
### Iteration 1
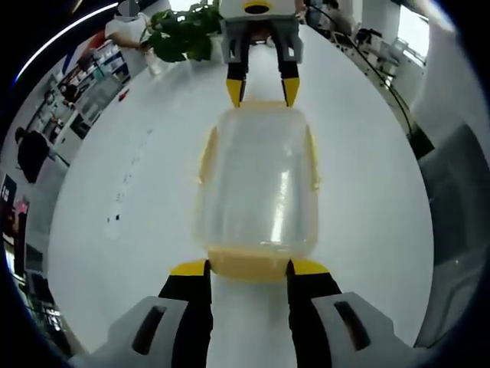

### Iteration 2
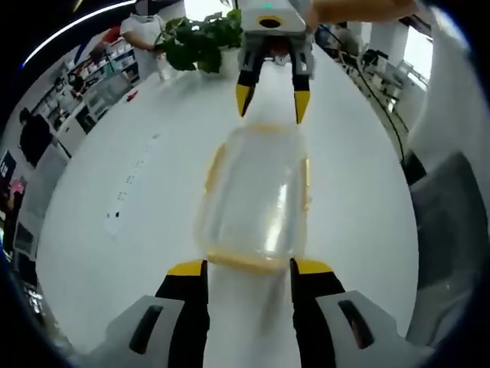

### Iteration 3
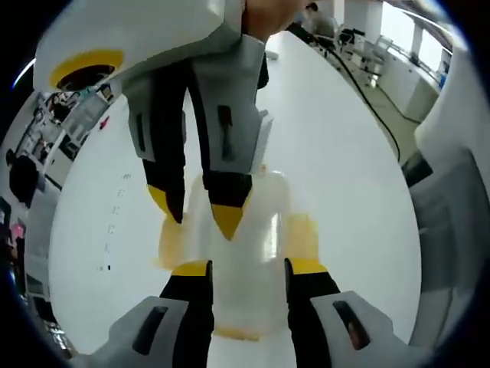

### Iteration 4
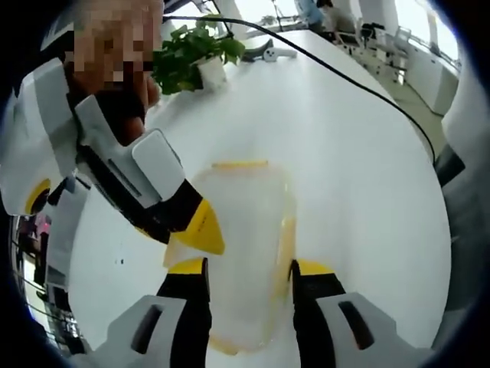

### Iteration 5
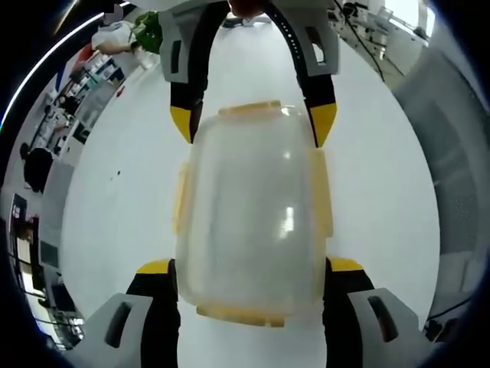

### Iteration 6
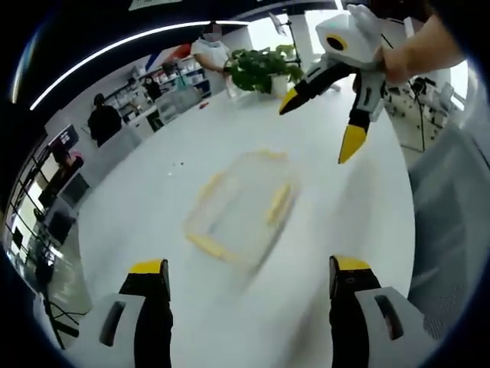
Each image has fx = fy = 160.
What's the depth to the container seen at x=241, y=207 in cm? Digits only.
28.7
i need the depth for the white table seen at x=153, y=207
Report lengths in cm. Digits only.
34.8
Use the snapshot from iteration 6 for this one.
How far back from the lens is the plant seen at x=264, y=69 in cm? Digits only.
57.4
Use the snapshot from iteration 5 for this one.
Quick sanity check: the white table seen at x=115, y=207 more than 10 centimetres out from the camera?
yes
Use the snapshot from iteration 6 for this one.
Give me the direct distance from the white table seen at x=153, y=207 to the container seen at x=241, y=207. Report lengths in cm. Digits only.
23.0
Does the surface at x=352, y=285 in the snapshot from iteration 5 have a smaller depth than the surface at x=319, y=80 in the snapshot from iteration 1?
yes
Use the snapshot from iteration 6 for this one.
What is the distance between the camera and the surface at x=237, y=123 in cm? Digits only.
56.8
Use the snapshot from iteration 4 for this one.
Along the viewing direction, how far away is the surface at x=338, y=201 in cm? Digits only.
17.9
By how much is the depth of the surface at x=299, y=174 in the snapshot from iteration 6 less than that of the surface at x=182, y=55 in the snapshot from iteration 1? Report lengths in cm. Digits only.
8.5
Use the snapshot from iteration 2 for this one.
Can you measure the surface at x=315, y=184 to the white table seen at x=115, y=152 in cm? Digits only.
49.1
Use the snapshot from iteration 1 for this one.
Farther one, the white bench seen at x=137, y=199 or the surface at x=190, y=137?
surface at x=190, y=137
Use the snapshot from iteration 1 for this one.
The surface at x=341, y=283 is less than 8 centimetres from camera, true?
no
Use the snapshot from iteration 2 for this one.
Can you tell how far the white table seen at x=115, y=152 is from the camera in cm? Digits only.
33.4
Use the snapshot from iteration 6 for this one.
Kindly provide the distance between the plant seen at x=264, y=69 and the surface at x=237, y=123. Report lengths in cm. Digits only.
29.3
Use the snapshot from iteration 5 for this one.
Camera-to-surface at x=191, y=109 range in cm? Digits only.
11.7
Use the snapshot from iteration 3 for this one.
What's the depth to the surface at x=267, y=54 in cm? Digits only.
49.6
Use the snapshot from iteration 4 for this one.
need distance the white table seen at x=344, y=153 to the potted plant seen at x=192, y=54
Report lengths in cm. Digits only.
46.1
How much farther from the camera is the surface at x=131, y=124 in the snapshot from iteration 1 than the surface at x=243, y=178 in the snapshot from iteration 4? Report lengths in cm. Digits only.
11.4
